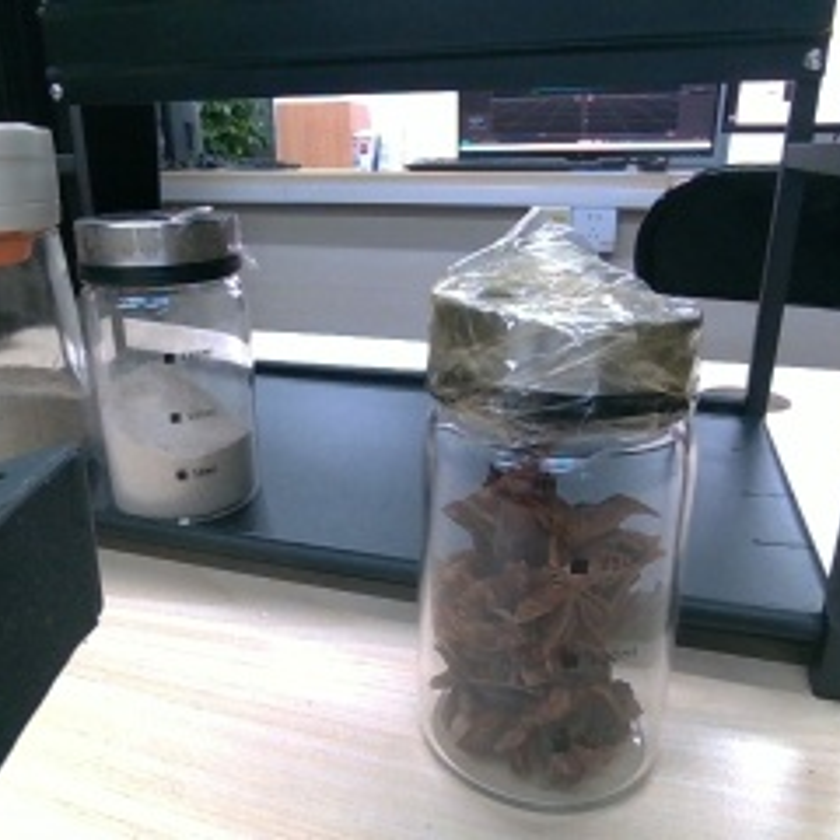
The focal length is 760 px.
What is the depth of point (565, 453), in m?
0.17
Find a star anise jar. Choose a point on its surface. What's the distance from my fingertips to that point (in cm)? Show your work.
Where the fingertips would meet: at (454, 466), depth ≈ 11.2 cm
Star anise jar: at (561, 526), depth ≈ 17.2 cm
Ahead = object depth - fingertip depth = 17.2 - 11.2 = 6.0 cm
Right of the fingertips ≈ 2.9 cm
Down from the fingertips ≈ 1.7 cm
Straight-line distance = √(ahead² + right² + down²) = √(6.0² + 2.9² + 1.7²) = 6.9 cm
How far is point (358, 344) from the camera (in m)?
0.70
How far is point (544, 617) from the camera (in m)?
0.18
